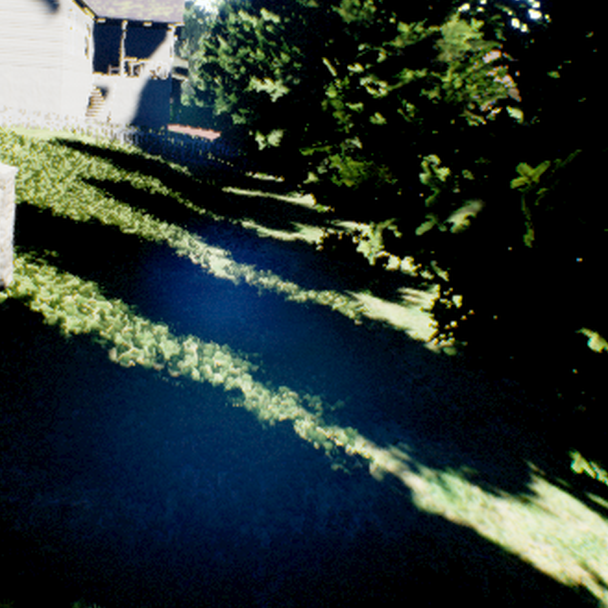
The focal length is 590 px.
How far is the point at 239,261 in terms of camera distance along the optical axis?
12.0m

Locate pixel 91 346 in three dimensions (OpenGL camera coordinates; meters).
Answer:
(-2.24, -0.44, -6.09)

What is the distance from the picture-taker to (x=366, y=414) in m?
6.42

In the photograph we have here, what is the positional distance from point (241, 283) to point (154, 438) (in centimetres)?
589

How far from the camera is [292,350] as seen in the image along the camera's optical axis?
7924 millimetres

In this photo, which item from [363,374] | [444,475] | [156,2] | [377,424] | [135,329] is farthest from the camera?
[156,2]

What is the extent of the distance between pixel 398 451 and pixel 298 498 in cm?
156

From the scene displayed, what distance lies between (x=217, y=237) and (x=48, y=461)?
374 inches

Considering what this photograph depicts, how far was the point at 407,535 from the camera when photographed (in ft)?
15.4

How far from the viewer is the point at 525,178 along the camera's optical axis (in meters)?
4.82

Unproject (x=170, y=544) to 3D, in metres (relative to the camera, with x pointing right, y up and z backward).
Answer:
(-0.83, -1.40, -3.76)

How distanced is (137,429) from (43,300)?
3.09 m

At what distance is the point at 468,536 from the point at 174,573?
239 cm

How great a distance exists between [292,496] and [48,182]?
11.5 meters

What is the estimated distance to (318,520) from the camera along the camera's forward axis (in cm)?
458

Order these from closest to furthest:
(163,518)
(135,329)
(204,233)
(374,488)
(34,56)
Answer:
(163,518)
(374,488)
(135,329)
(204,233)
(34,56)

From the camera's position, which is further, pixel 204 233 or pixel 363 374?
pixel 204 233

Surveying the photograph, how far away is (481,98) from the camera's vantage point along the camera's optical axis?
1135 cm

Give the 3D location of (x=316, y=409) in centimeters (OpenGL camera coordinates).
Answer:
(7, -98, -622)

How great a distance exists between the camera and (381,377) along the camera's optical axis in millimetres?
7756

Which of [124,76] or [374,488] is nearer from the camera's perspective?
[374,488]

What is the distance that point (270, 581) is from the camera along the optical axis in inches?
151

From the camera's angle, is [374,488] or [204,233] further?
[204,233]
